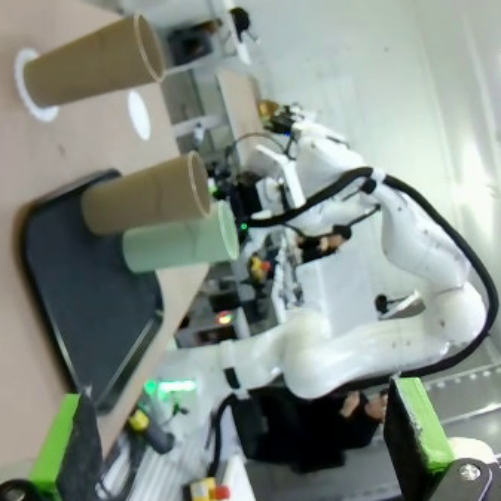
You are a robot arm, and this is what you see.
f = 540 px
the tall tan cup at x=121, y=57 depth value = 0.591 m.
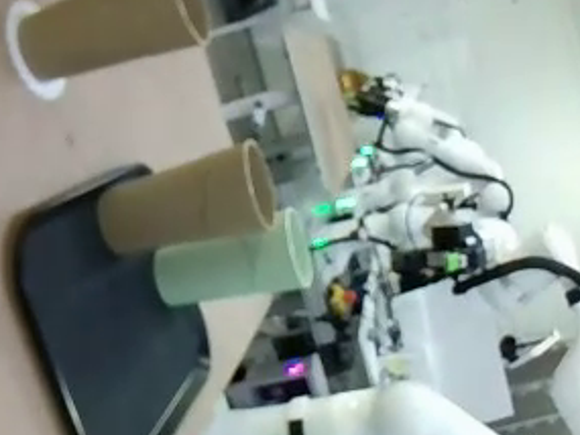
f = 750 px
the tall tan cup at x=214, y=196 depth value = 0.663 m.
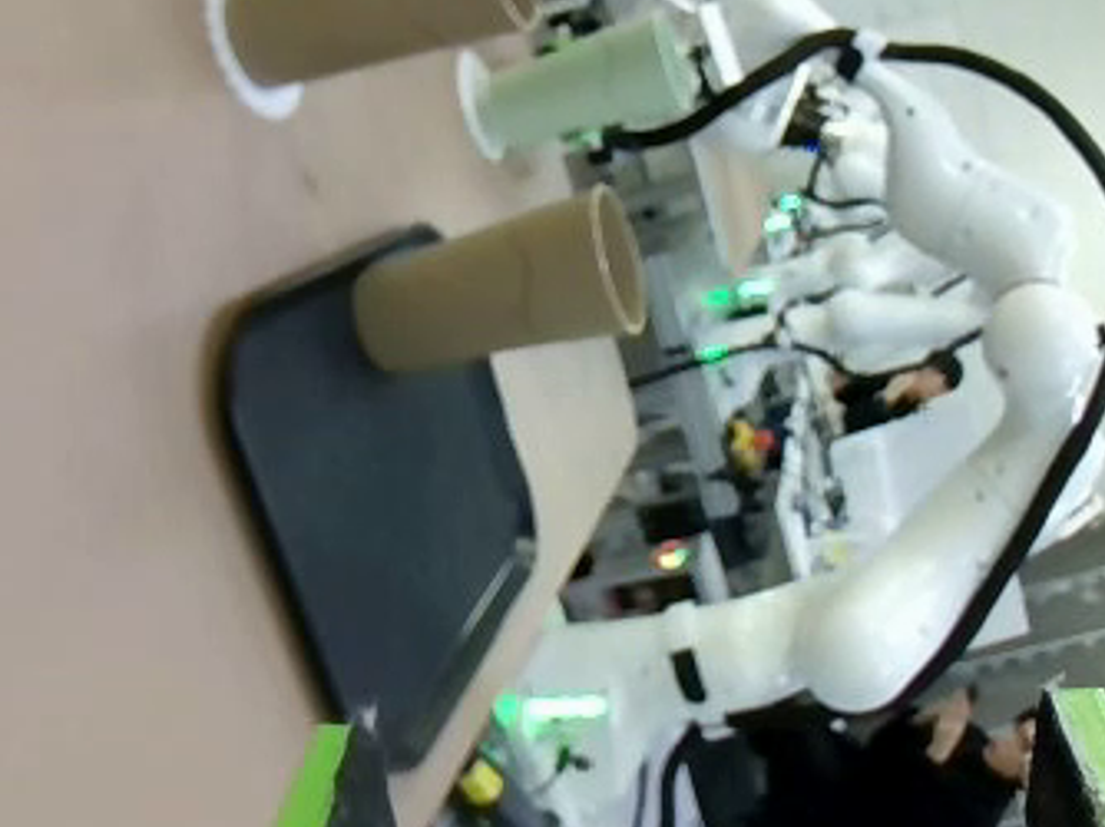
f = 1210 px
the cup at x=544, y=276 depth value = 0.663 m.
